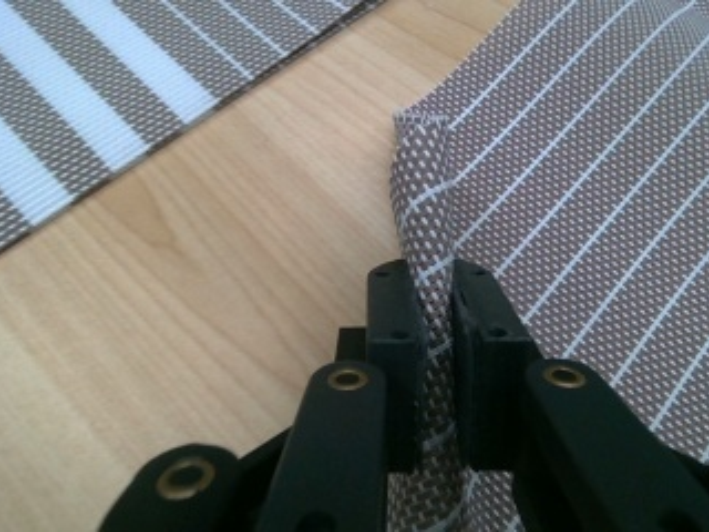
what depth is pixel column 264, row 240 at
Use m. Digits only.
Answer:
0.127
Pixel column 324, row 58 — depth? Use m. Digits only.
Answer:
0.150
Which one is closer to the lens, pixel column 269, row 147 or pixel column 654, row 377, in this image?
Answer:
pixel column 654, row 377
